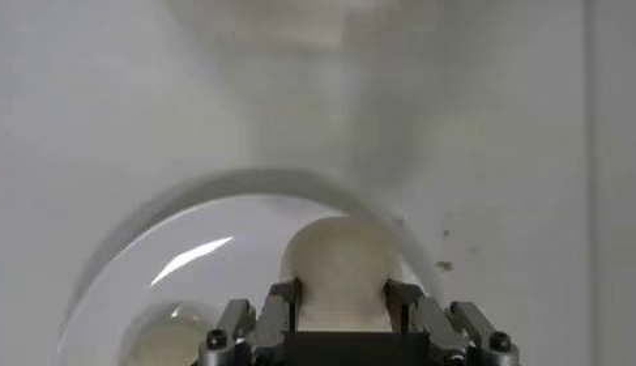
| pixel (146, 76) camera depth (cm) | 37.6 |
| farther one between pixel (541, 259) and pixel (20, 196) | pixel (541, 259) |
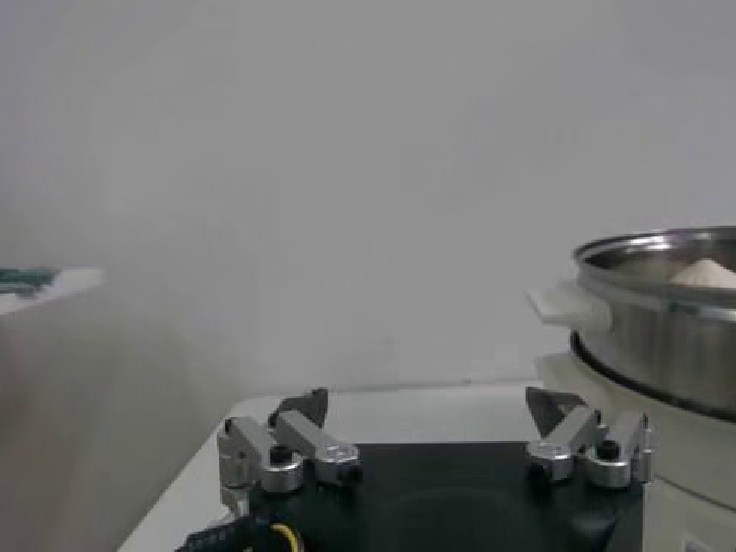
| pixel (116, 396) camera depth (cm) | 77.3 |
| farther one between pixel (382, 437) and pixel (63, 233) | pixel (63, 233) |
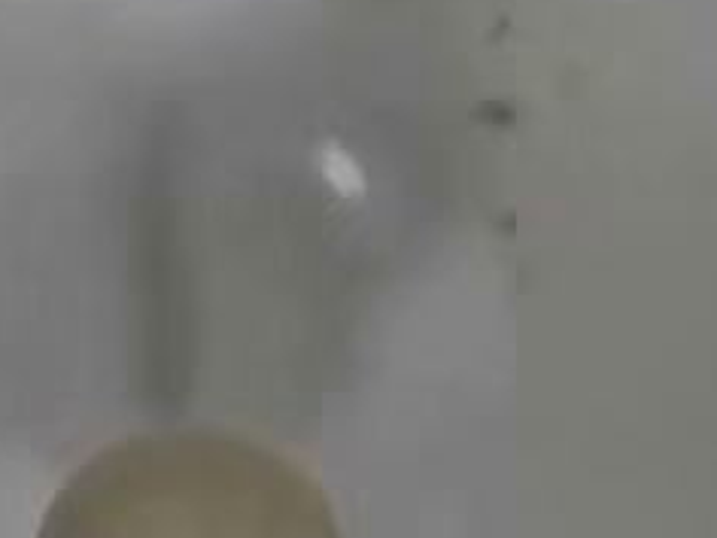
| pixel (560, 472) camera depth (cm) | 35.4 |
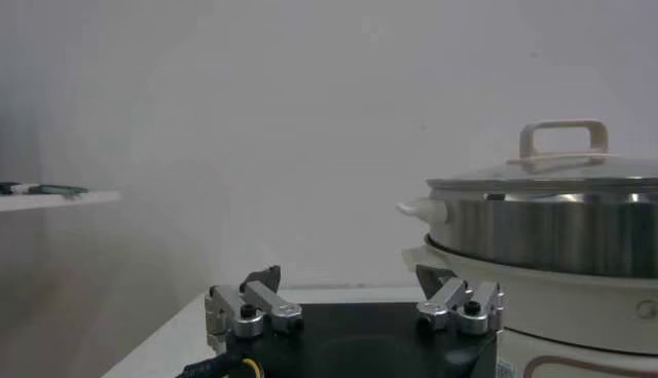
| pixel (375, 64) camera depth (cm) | 69.0 |
